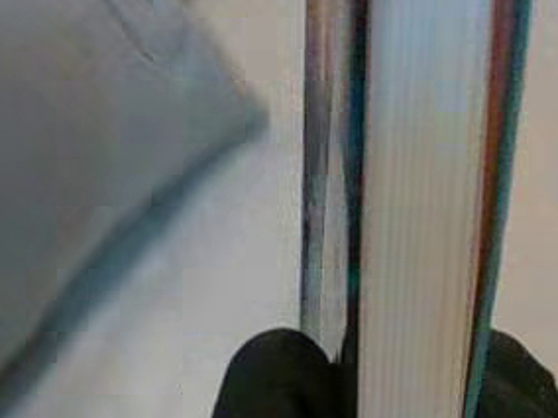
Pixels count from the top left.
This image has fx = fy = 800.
Input: Camera distance of the spot at pixel (482, 330)? Roughly is fine. Reply in plain English.
Output: About 6 centimetres from the camera.
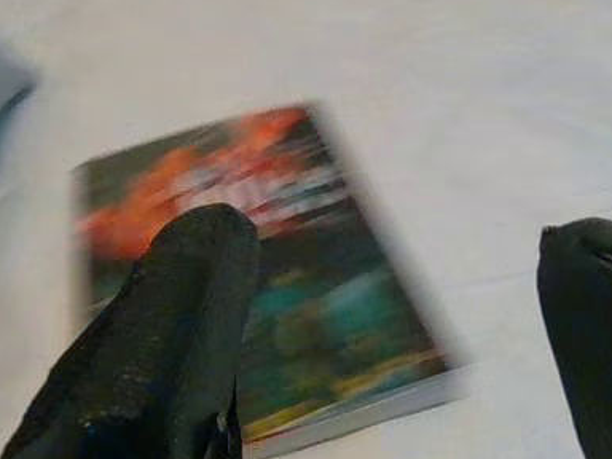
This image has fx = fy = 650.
Input: Camera distance of the spot at pixel (295, 94)? Roughly is fine. Reply in plain English.
Output: About 42 centimetres from the camera.
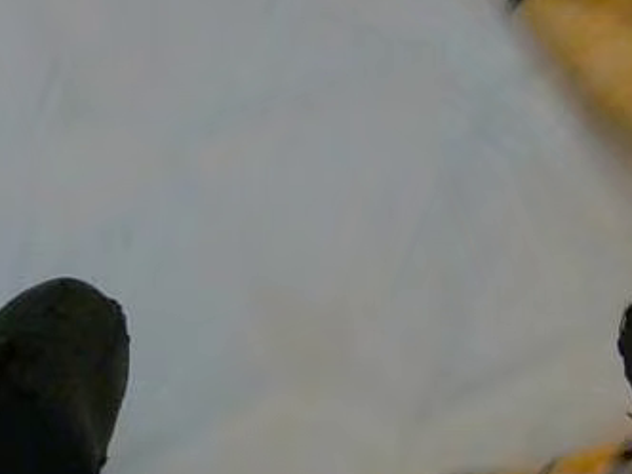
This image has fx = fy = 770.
Input: Camera distance of the spot at pixel (4, 375)? Roughly is fine. Reply in plain English.
Output: About 7 centimetres from the camera.
